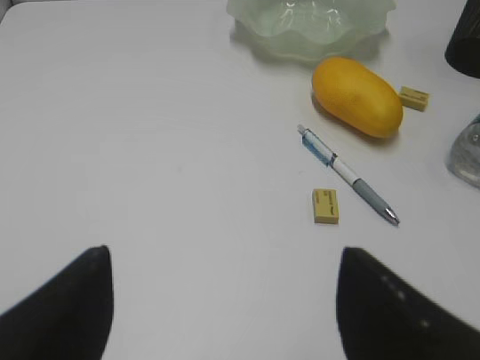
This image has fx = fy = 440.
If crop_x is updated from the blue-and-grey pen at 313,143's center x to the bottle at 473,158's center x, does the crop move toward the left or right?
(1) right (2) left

1

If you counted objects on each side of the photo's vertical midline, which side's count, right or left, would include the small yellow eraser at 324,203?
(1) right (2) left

1

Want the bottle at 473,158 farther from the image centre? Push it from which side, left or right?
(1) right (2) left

2

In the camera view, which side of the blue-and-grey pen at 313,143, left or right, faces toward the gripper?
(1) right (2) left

2

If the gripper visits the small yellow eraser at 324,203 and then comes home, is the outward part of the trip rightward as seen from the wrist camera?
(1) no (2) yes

2

